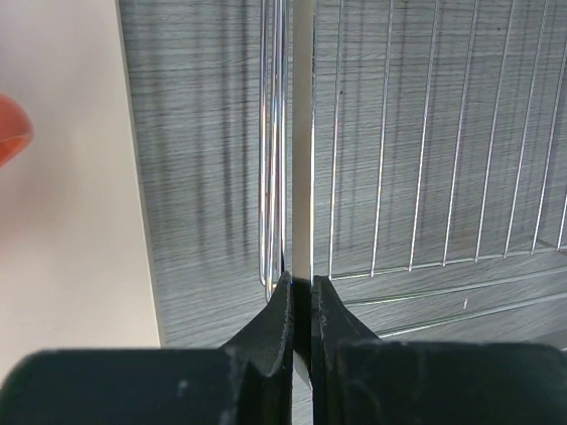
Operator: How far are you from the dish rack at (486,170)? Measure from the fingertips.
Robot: Roughly 195 mm.
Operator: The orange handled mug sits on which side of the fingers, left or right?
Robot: Left, judging by the image.
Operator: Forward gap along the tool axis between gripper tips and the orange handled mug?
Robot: Approximately 7 mm.
